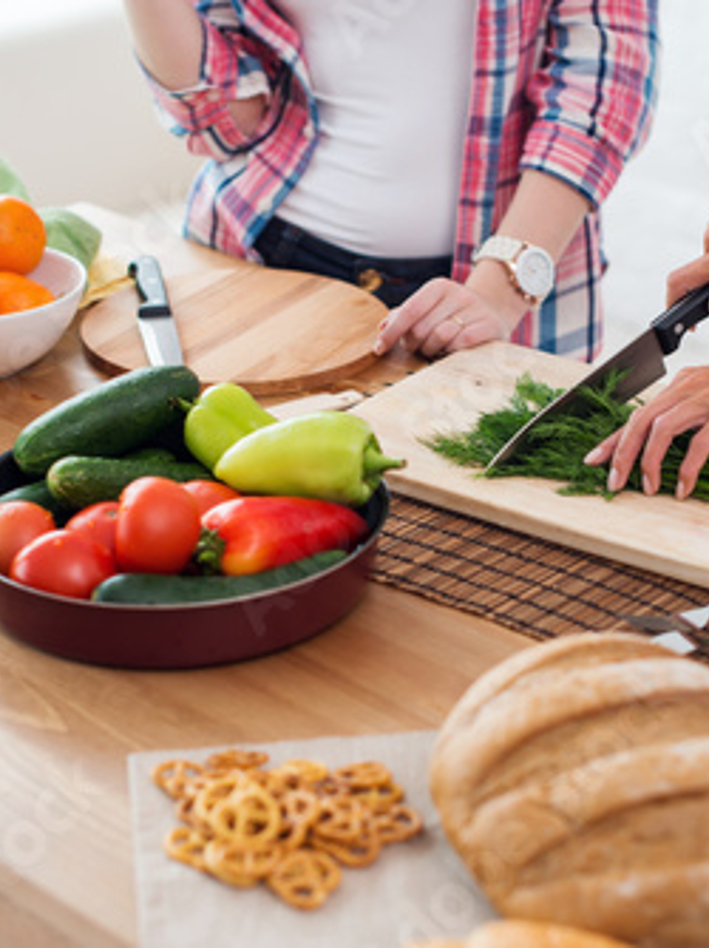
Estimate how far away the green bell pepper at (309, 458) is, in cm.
126.5
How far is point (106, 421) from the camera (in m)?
1.352
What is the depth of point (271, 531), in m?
1.184
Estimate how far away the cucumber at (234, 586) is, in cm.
112.8
